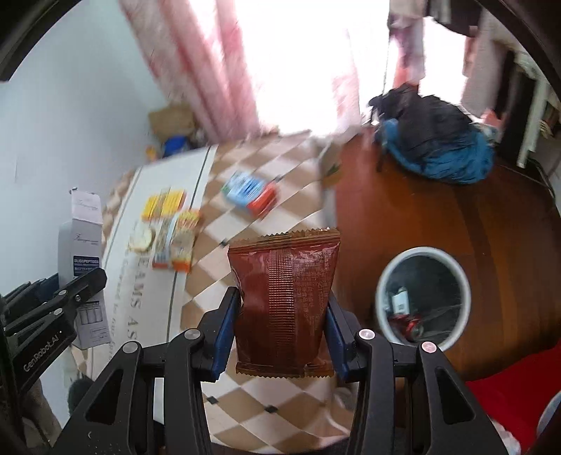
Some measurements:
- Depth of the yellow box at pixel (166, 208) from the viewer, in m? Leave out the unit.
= 0.386
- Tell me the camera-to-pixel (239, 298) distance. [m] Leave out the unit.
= 0.109
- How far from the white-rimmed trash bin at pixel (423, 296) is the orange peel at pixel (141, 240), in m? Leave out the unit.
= 0.726
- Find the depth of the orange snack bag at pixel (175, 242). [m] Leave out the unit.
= 0.307
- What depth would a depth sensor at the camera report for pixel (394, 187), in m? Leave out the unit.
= 0.800
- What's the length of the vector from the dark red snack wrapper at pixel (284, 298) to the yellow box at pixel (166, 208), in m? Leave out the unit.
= 0.372
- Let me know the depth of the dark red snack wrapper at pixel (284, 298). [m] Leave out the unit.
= 0.101
